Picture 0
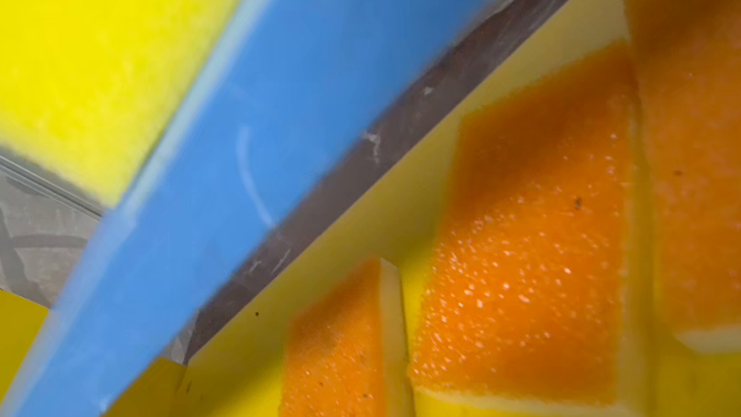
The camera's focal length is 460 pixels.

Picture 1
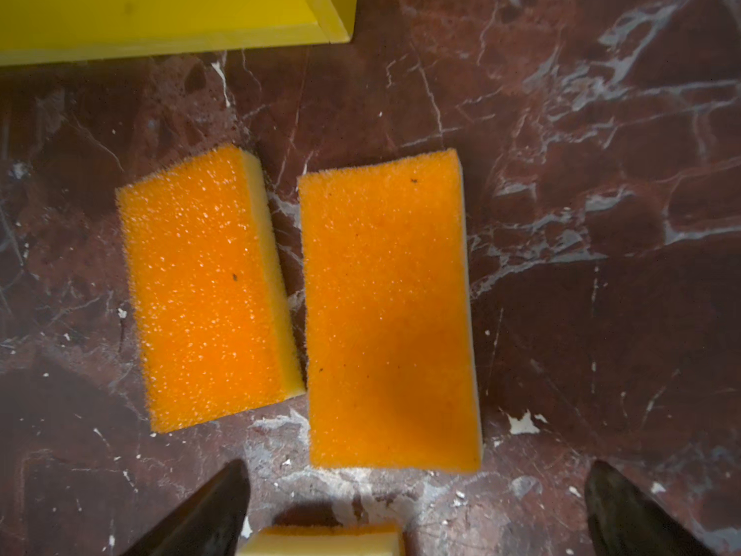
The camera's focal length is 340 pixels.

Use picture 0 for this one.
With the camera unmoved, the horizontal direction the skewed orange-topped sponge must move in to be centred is left.
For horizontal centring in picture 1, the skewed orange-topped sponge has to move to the right.
